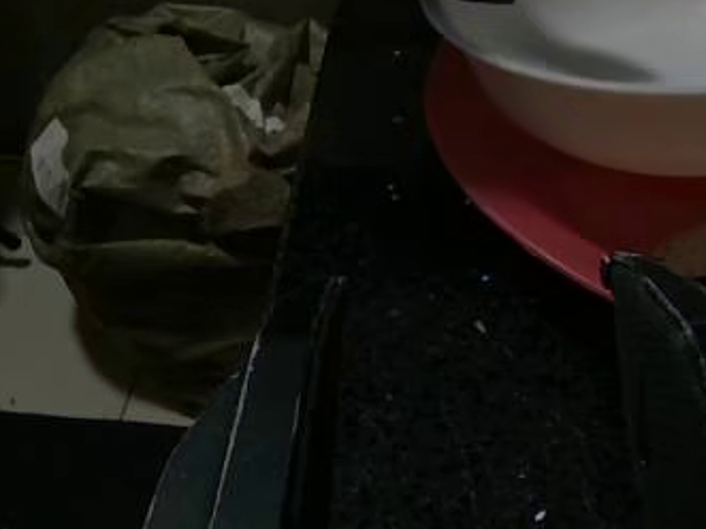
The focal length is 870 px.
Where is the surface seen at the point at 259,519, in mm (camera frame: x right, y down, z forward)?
(-7, 20, 71)

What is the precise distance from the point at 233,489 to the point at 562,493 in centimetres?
11.9

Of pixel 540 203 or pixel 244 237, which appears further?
pixel 244 237

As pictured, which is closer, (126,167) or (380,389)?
(380,389)

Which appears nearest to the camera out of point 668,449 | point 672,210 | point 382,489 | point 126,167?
point 668,449

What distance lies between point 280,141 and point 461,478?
80.2 cm

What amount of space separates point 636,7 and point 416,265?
0.14 meters

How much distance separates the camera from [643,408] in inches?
3.69

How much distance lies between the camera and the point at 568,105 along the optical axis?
8.21 inches

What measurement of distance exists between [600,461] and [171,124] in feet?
2.71

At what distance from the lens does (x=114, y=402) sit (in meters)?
1.13

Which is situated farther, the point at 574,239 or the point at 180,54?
the point at 180,54

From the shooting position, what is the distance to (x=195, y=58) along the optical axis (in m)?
1.08

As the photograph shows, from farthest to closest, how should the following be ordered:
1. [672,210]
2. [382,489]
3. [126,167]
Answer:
[126,167], [672,210], [382,489]

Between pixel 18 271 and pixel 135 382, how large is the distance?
28.1cm

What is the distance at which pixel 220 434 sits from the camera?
7.9 cm

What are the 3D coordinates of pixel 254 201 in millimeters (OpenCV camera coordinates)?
(-104, -70, 935)

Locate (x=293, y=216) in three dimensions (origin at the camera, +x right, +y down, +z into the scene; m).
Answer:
(-0.016, -0.014, 0.241)

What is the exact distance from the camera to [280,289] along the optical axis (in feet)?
0.73

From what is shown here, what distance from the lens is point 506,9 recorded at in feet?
0.91

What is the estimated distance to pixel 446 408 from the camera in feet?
0.63

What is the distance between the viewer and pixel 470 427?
0.620 feet

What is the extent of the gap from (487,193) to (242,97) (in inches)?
32.14
